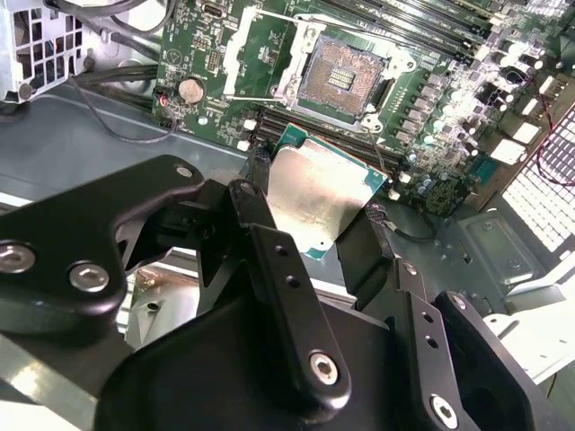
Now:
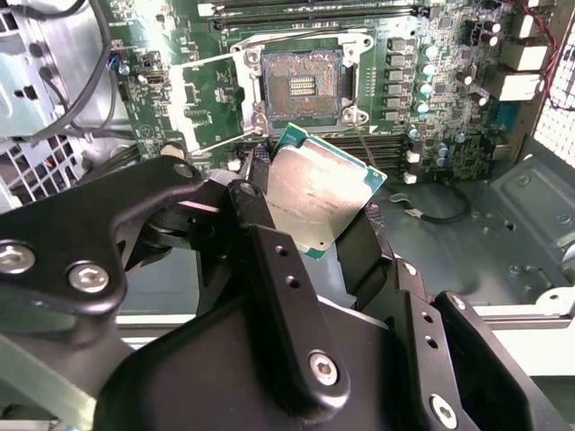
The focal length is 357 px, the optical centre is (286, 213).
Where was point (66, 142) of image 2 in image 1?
[80, 30]
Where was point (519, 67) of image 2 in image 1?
[514, 136]
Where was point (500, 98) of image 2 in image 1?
[491, 155]
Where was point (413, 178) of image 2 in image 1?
[397, 195]
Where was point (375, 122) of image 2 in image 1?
[385, 136]
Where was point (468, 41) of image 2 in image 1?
[485, 100]
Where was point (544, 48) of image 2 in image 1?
[537, 129]
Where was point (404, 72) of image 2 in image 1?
[427, 103]
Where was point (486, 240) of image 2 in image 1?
[442, 265]
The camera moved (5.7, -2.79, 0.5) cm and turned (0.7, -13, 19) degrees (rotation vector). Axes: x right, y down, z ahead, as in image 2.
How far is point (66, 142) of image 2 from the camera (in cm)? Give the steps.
In image 1: (80, 30)
Lens distortion: small
Without the rotation = (80, 30) rotated by (-0.7, 13, -19) degrees = (136, 111)
Parallax in x = 136 − 66 = 70 px
Pixels from centre = 136 − 286 = -150 px
Depth = (focal length × move right − pixels from centre × move ahead) / parallax = (357 × 5.7 − (-150) × 0.5) / 70 = (2034.9 − (-75)) / 70 = 2109.9 / 70 = 30.1 cm
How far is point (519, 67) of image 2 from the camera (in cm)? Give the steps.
In image 1: (514, 136)
Lens distortion: small
Without the rotation = (514, 136) rotated by (-0.7, 13, -19) degrees = (599, 29)
Parallax in x = 599 − 519 = 80 px
Pixels from centre = 599 − 286 = 313 px
Depth = (focal length × move right − pixels from centre × move ahead) / parallax = (357 × 5.7 − 313 × 0.5) / 80 = (2034.9 − 156.5) / 80 = 1878.4 / 80 = 23.5 cm
